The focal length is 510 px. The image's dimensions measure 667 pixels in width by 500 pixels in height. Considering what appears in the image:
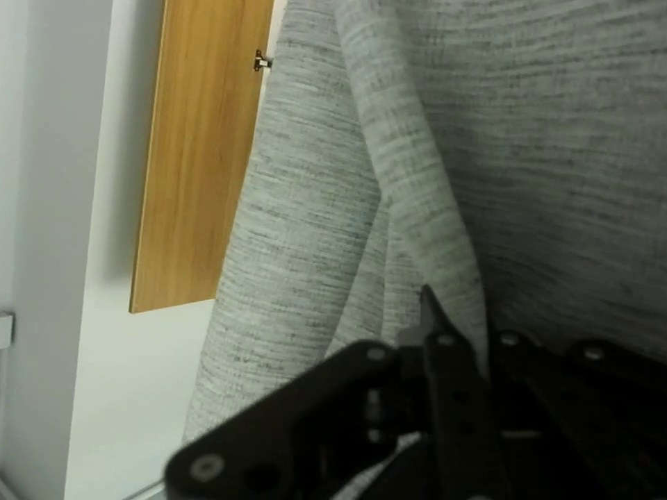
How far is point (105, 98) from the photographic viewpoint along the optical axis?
1.170 m

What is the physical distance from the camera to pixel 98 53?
3.804ft

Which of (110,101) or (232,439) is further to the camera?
(110,101)

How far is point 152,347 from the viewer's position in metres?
1.493

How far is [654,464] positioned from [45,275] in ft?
5.136

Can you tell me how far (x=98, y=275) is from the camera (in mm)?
1306

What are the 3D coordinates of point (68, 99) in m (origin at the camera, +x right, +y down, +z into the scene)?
(-0.635, -0.362, 1.251)

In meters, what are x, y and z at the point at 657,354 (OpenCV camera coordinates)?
(0.080, 0.026, 0.124)

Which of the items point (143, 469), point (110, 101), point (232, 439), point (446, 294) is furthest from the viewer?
point (143, 469)

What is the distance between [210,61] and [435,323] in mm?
1182

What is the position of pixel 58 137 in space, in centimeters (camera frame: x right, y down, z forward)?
(-68.1, -27.9, 129.4)

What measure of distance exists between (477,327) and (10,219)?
163.1 centimetres

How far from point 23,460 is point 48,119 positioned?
1031 mm

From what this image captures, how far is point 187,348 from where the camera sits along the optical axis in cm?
158.7

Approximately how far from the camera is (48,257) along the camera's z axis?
1.382 m

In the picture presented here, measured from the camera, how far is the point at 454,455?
7.9cm

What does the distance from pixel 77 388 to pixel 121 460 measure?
0.318 meters

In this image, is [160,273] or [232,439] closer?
[232,439]

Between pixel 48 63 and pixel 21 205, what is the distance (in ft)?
1.336

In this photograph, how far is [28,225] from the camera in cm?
143.3

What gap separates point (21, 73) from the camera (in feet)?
4.479

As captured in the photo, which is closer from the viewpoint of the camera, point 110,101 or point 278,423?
point 278,423

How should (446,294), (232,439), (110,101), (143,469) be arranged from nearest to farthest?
(232,439) → (446,294) → (110,101) → (143,469)
